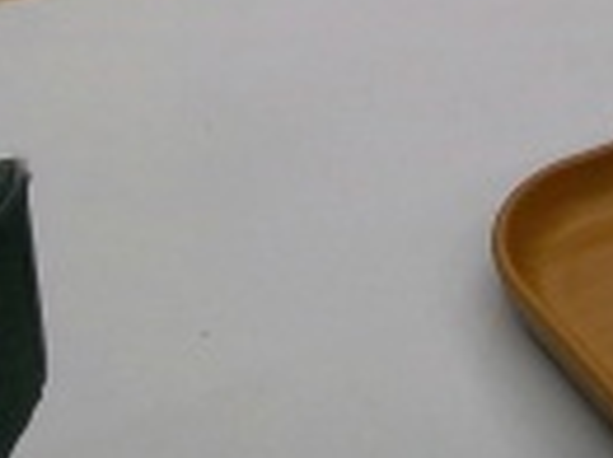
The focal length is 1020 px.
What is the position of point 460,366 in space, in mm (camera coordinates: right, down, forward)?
(31, 27, 201)

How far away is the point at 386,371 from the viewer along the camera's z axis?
0.203 meters

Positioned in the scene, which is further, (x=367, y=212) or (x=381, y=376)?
(x=367, y=212)

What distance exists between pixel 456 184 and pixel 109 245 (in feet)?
0.283

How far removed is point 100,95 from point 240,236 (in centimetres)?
9.7

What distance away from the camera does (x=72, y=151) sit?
0.293 m

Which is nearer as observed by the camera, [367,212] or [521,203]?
[521,203]

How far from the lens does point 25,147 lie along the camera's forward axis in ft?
0.978

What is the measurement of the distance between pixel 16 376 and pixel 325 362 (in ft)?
0.383

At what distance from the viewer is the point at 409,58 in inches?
12.22

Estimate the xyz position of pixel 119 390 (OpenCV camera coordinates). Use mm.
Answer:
(-37, 32, 211)

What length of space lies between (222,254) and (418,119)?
7.3 centimetres

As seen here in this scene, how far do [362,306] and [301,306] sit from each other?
0.53 inches

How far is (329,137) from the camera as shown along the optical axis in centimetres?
27.9

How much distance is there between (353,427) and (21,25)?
0.241 m

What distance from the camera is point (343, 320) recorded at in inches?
8.57

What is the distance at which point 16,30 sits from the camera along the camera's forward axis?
0.369 metres

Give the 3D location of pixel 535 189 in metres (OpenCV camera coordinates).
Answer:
(0.051, -0.009, 0.221)

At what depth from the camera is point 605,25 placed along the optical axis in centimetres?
31.2

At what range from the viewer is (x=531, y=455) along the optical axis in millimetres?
180
